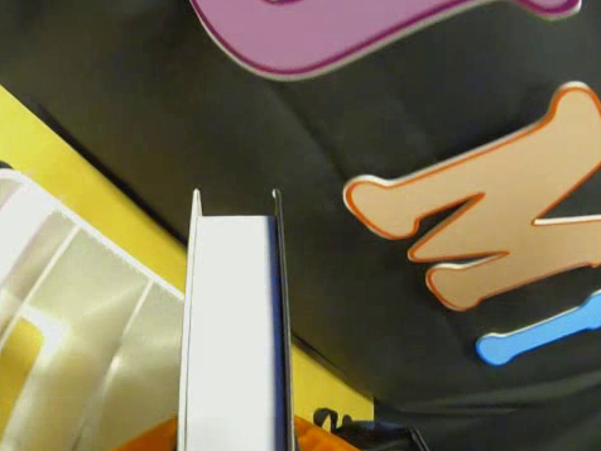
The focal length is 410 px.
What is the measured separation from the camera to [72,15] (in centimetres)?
36.0

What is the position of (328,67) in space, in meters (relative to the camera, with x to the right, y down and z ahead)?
(0.025, -0.138, 0.291)

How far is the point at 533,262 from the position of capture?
0.501 metres

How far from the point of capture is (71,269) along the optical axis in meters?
0.322

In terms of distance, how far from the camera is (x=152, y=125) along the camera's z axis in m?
0.468

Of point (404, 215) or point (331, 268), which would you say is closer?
point (404, 215)

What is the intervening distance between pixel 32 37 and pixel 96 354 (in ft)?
1.534

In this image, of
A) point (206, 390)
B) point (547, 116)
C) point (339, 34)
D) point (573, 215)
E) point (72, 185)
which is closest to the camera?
point (206, 390)

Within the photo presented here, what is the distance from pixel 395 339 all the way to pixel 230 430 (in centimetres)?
66.3

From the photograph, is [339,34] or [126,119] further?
[126,119]

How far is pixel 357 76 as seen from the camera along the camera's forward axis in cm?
37.2

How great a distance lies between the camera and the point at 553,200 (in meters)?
0.414

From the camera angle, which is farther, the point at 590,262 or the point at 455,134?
the point at 590,262

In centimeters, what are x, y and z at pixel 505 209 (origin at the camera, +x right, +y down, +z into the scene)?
(24.3, -2.5, 43.3)

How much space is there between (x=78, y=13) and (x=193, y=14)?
0.148m

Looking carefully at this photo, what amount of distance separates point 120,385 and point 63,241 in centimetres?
21.2

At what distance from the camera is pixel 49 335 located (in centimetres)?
37.0

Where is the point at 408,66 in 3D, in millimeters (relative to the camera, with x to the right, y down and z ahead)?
(109, -175, 356)

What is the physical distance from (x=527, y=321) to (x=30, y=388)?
76.0 centimetres

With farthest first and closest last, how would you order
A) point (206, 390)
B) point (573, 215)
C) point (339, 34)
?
point (573, 215) > point (339, 34) > point (206, 390)

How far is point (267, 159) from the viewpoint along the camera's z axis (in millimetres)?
463

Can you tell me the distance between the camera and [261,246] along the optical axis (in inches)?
5.40

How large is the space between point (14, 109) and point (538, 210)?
2.419 ft
